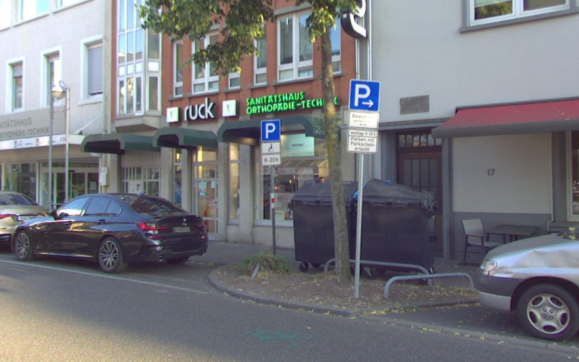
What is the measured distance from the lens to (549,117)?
7.62 metres

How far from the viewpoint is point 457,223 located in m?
10.1

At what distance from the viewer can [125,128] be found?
15114 millimetres

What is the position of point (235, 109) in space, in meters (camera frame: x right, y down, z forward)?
(-1.42, -1.83, 13.05)

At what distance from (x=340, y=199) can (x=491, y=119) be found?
305 centimetres

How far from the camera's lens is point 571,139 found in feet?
29.9

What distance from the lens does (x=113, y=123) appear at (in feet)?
52.0

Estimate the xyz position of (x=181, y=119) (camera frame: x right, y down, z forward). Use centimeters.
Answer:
(-312, -172, 1423)

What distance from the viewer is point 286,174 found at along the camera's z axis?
1950 cm

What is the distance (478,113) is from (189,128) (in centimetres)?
795

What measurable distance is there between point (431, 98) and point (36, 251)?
8715mm

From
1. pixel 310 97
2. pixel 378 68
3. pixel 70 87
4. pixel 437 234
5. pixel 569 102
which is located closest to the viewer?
pixel 437 234

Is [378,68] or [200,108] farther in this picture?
[200,108]

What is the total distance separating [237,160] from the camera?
45.4ft

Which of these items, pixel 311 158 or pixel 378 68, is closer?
pixel 378 68

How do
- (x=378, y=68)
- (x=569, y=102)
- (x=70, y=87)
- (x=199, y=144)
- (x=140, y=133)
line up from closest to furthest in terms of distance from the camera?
1. (x=569, y=102)
2. (x=378, y=68)
3. (x=199, y=144)
4. (x=140, y=133)
5. (x=70, y=87)

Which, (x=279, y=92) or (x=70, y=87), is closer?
(x=279, y=92)

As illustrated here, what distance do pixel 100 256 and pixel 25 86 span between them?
42.6 feet

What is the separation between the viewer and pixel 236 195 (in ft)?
44.8

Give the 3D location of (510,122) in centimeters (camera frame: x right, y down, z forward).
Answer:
(344, -89, 772)

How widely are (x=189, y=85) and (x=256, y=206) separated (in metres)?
4.07

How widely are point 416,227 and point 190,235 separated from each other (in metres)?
4.07

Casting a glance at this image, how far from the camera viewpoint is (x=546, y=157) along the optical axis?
9183 mm
